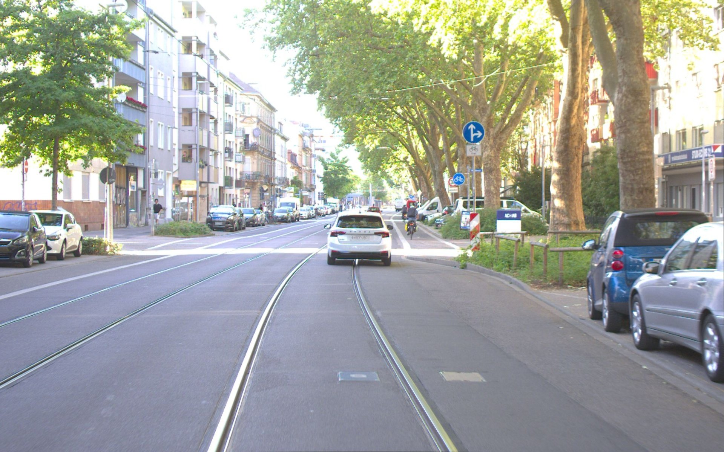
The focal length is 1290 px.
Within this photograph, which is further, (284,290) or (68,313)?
(284,290)

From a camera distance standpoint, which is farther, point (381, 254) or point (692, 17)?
point (692, 17)

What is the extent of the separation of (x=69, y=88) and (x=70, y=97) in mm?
449

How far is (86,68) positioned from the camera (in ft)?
142

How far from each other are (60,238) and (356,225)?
384 inches

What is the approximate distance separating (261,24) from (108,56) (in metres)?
22.6

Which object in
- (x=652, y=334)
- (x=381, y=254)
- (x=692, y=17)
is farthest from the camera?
(x=692, y=17)

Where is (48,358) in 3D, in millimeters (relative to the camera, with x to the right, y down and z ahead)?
(-3176, 1386, 13176)

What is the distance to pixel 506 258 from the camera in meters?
32.6

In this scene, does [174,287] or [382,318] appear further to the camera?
[174,287]

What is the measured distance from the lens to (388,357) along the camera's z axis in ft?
43.8

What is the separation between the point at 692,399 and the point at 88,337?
7.42 metres

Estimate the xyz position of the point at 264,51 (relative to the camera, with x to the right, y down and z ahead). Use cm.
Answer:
(-480, -859, 6550)

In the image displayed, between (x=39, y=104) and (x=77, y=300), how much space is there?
2321 cm

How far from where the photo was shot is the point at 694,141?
70725 millimetres

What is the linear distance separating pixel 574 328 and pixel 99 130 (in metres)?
28.1

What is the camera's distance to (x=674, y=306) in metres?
13.1

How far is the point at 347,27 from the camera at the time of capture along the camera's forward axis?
65.9m

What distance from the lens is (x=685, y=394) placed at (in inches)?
437

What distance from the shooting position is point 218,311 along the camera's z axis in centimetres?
1884

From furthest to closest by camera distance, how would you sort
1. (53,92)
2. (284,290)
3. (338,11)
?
(338,11)
(53,92)
(284,290)

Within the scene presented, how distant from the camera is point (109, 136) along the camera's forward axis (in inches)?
1774

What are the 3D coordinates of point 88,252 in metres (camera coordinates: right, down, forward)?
(-8.58, 0.97, 40.85)
